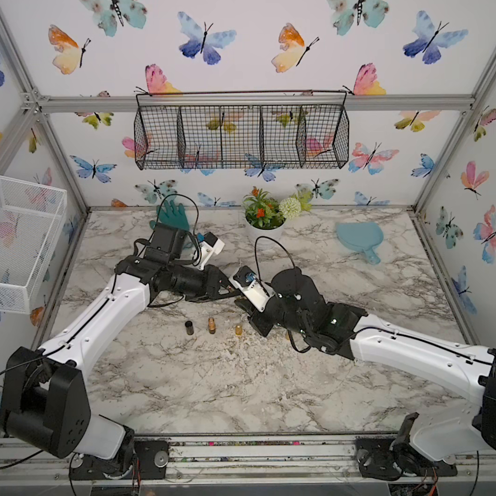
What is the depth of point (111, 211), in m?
1.255
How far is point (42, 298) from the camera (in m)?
1.048
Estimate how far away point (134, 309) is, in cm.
56.0
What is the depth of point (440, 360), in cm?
47.6
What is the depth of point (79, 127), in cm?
102.7
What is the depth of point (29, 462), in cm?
76.1
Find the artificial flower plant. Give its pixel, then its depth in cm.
(261, 210), 100.3 cm
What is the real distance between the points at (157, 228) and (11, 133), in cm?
50.3
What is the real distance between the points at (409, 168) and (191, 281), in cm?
86.4
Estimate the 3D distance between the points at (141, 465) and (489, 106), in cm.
121.6
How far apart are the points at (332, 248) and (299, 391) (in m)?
0.469
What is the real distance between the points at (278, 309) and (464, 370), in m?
0.305
